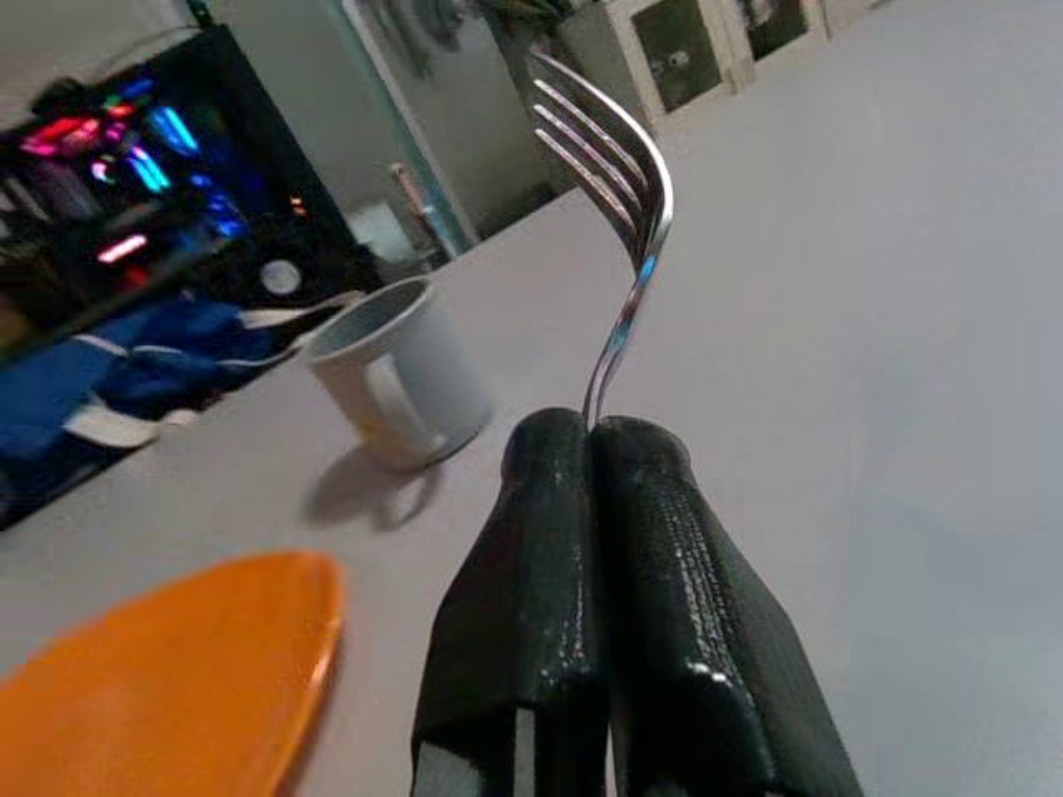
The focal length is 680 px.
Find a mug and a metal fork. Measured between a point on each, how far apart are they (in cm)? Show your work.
Mug: at (399, 374), depth ≈ 32.7 cm
Metal fork: at (623, 185), depth ≈ 12.0 cm
Difference in the image plane ≈ 8.6 cm
Depth difference = 32.7 - 12.0 = 20.7 cm
Total distance = √(difference in the image plane² + depth difference²) = √(8.6² + 20.7²) = 22.4 cm
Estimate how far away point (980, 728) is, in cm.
13.5
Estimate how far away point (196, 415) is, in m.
0.667
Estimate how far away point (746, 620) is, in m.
0.062
